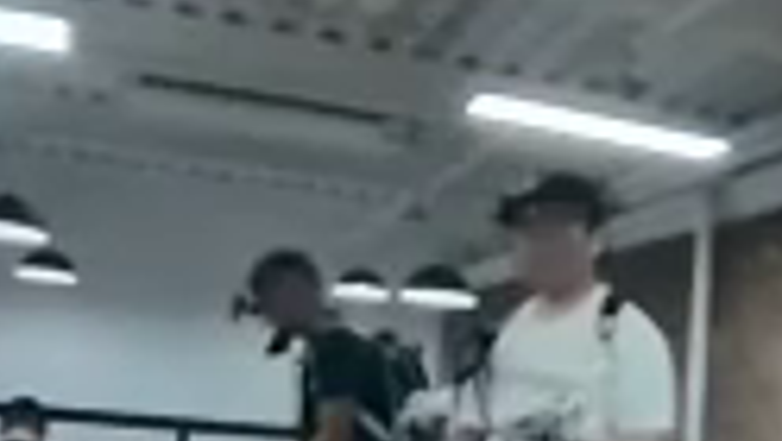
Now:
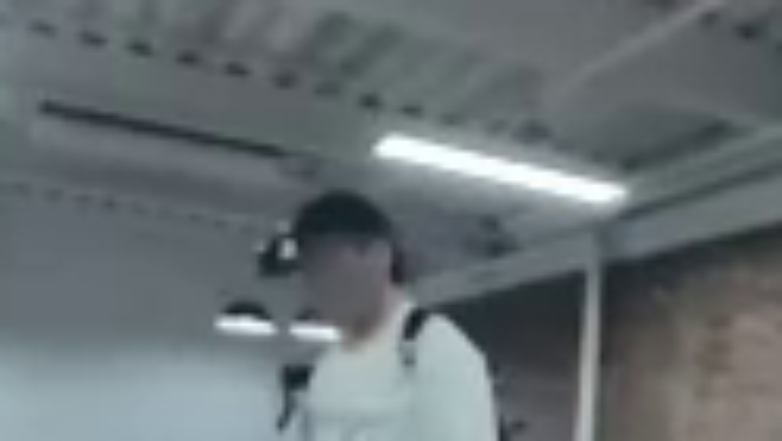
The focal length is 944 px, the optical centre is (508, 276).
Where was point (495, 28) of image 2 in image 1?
out of view
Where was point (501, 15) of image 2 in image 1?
out of view
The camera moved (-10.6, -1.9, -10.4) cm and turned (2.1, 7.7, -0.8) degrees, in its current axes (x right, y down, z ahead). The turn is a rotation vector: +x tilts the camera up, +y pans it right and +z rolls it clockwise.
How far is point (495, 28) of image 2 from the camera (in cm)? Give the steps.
Same point in image 1: out of view, so can't triangulate
Depth by eye ≈ 313.6 cm
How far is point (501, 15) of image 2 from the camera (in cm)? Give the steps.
Same point in image 1: out of view, so can't triangulate
Depth by eye ≈ 315.6 cm
